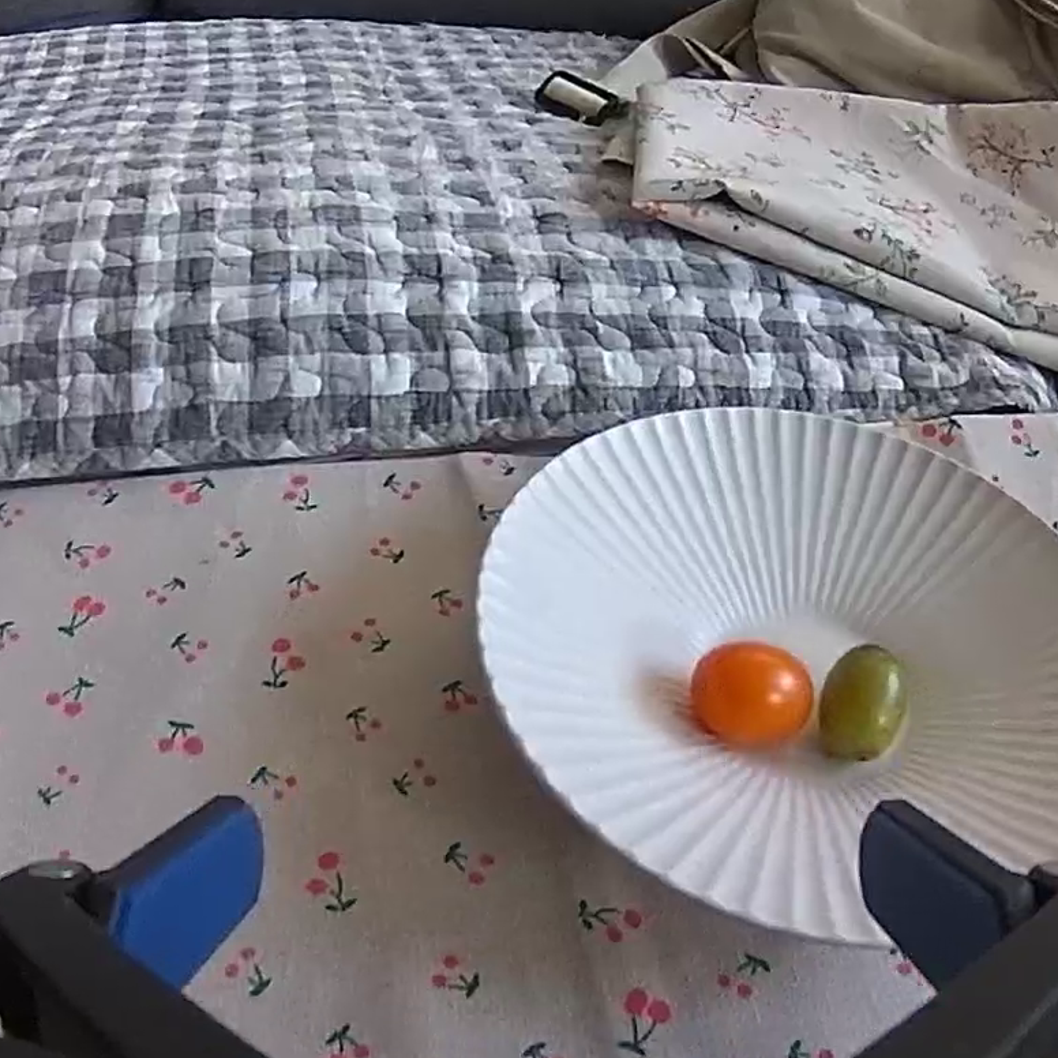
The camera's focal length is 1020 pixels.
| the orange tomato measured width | 0.04 m |
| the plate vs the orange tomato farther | The plate |
